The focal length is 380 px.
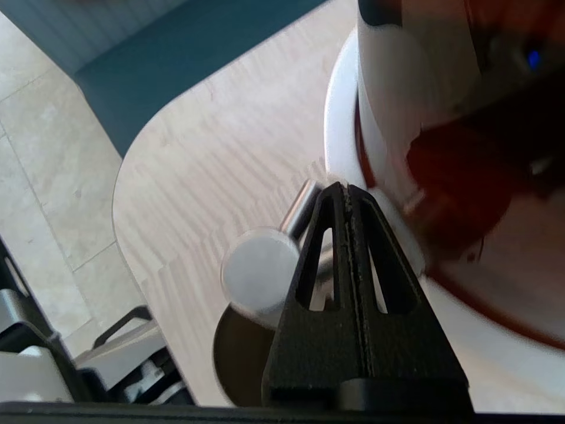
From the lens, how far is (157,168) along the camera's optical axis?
1.509ft

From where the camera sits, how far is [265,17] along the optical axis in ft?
3.10

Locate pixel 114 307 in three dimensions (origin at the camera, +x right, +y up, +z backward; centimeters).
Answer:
(-52.3, -29.9, -122.5)

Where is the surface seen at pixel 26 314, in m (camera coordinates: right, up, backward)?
(-0.314, -0.126, -0.488)

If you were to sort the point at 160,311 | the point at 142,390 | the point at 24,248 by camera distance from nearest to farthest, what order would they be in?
the point at 160,311 < the point at 142,390 < the point at 24,248

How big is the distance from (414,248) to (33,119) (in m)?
1.88

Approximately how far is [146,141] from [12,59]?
179.8 cm

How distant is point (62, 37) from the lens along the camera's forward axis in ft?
3.24

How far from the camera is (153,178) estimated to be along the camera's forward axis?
0.46m

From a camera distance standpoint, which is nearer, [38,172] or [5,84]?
[38,172]

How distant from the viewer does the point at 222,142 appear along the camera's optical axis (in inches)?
17.83

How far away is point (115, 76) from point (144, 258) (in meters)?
0.75

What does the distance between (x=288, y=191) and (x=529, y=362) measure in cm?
31.4

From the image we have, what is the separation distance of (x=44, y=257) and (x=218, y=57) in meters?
0.95

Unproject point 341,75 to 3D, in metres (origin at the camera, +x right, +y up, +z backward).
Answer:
(0.025, 0.058, -0.161)

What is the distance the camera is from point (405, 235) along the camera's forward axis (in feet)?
0.39

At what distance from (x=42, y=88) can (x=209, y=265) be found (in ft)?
5.56

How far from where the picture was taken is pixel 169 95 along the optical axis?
918mm

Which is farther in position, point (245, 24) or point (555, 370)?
point (245, 24)

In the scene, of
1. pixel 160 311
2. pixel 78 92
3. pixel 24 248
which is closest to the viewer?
pixel 160 311

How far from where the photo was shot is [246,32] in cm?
94.0

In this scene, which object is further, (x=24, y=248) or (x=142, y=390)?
(x=24, y=248)

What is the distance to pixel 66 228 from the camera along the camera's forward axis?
1.38m
